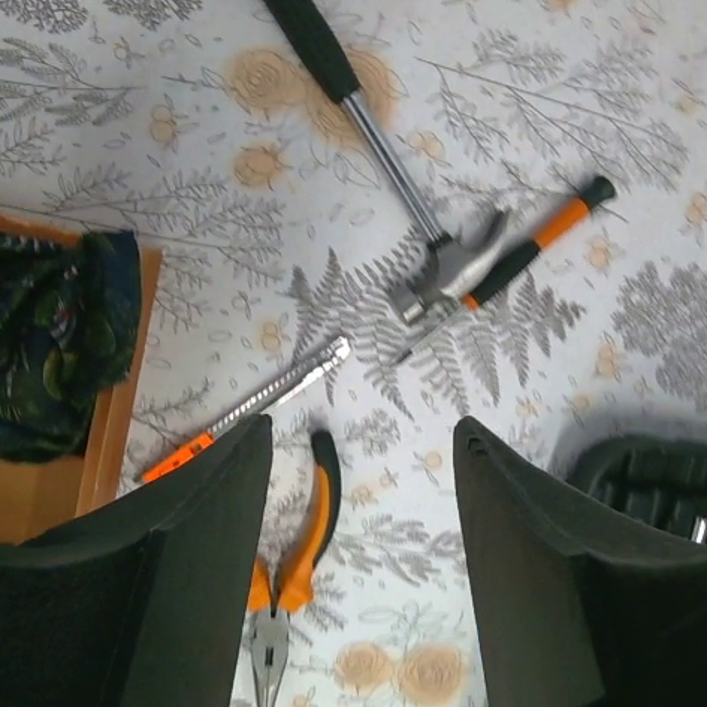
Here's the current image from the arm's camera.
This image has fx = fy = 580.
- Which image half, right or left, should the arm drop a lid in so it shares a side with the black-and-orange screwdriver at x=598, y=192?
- Right.
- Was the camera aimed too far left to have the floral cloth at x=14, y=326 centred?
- No.
